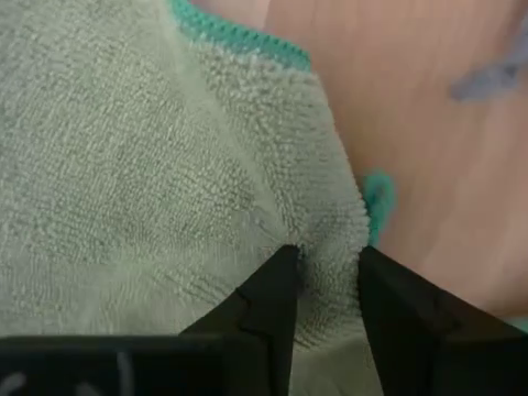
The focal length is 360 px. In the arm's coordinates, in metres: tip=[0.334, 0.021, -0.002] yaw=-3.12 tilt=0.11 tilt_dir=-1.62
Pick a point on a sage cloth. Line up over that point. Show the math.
Sage cloth: pixel (106, 188)
Where the gripper would land: (328, 262)
Gap right in the image: about -0.064 m
Gap up in the image: about 0.024 m
Image right, in the arm's axes = (cos(yaw), sin(yaw)) = (cos(-3.12), sin(-3.12)) = (-1.000, -0.022)
Image up, in the arm's axes = (-sin(yaw), cos(yaw)) = (0.022, -1.000)
Move = gap right * image right + gap up * image up = -0.064 * (-1.000, -0.022) + 0.024 * (0.022, -1.000) = (0.065, -0.023) m
Goal = tip + move = (0.334, 0.021) + (0.065, -0.023) = (0.399, -0.002) m
Distance to move = sqrt(0.065^2 + (-0.023)^2) = 0.069 m
Lined up before moving (within 0.02 m)? 0.069 >= 0.02, so no
